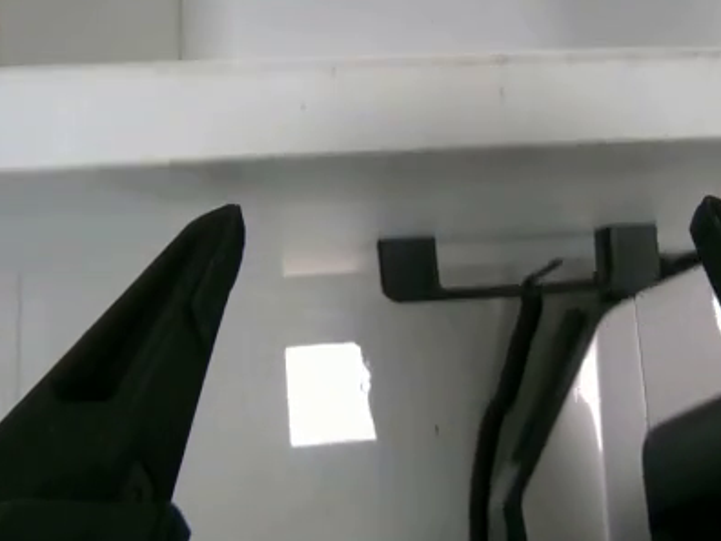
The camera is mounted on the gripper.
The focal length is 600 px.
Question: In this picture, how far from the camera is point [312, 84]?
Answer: Maybe 11.8 cm.

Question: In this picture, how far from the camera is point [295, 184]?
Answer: Maybe 14.0 cm.

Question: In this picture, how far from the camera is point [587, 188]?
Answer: Maybe 15.0 cm.

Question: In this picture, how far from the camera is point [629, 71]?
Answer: Maybe 11.5 cm.

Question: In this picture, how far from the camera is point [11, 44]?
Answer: Maybe 17.3 cm.

